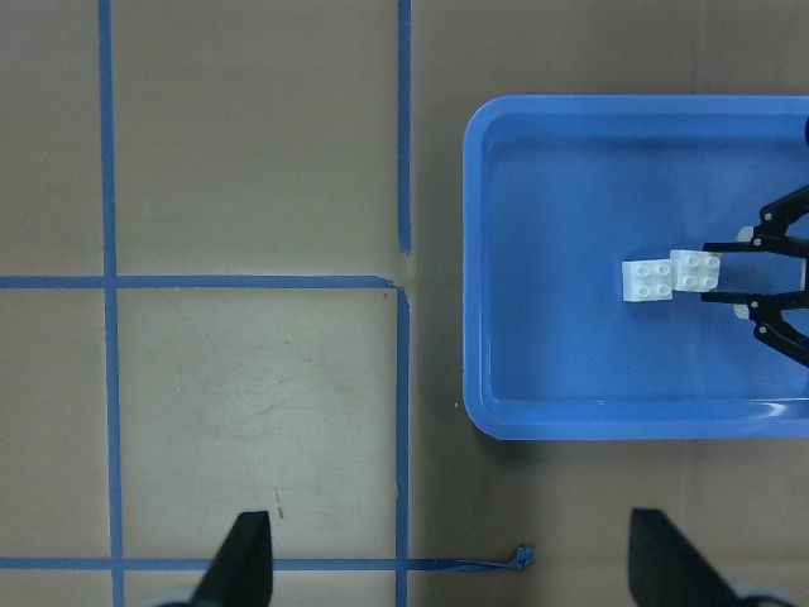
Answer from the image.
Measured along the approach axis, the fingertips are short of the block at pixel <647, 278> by 31.0 cm.
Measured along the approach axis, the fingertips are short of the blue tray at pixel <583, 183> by 33.4 cm.
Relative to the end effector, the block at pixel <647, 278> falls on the right.
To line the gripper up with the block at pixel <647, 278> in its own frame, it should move 17.4 cm to the right and 4.4 cm up.
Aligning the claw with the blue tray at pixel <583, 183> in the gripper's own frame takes 12.8 cm to the right and 12.0 cm up.
